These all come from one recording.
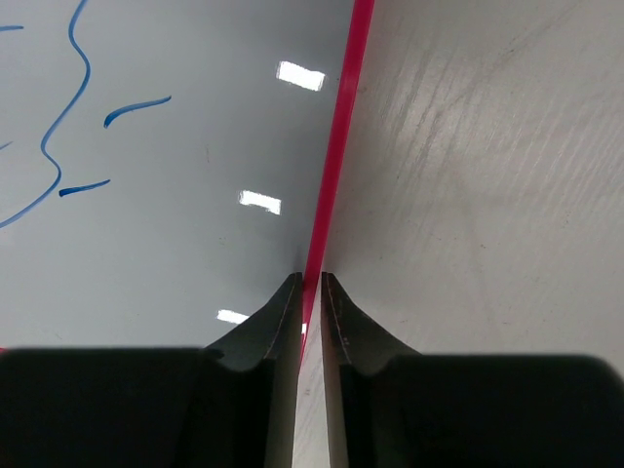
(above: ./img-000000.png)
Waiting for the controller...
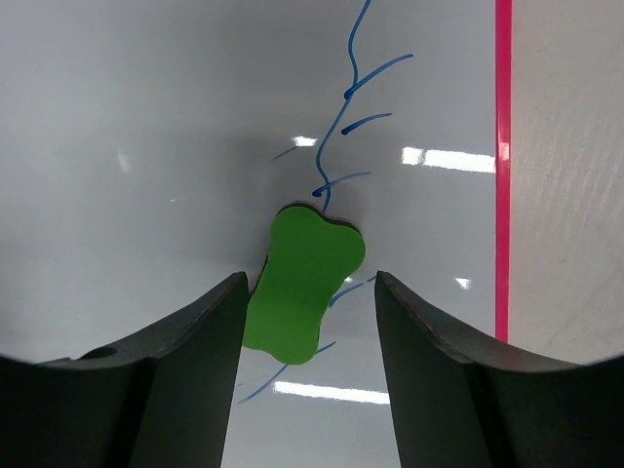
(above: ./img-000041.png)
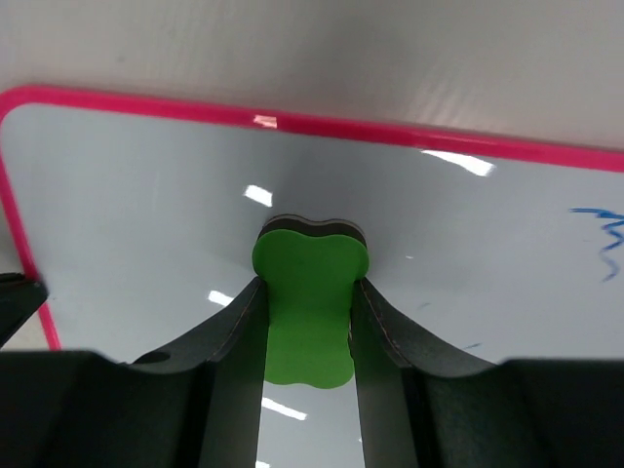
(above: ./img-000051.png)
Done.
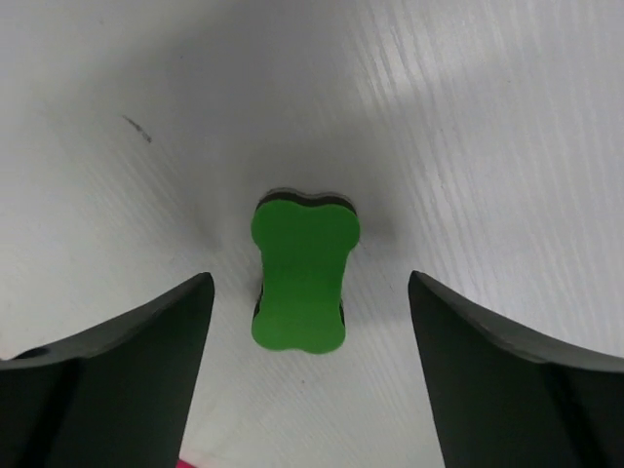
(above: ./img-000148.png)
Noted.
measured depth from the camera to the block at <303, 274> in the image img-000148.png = 6.1 inches
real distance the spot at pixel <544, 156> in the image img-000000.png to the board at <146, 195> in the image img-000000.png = 5.7 inches
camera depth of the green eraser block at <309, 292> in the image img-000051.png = 5.5 inches
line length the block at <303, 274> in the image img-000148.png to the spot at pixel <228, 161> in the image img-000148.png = 2.1 inches
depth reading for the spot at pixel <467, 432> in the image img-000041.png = 2.4 inches
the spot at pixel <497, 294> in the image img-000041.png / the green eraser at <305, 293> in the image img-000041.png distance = 3.6 inches
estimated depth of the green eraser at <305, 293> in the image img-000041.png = 6.6 inches
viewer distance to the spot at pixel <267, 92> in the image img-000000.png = 5.0 inches
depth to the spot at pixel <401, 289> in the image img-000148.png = 6.9 inches
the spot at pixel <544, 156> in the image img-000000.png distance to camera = 5.0 inches
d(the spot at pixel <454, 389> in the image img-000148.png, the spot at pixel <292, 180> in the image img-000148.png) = 3.7 inches
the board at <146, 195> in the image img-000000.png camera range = 5.8 inches
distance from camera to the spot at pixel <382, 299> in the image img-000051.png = 4.6 inches
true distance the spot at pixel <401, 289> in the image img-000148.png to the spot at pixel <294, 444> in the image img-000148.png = 4.9 inches
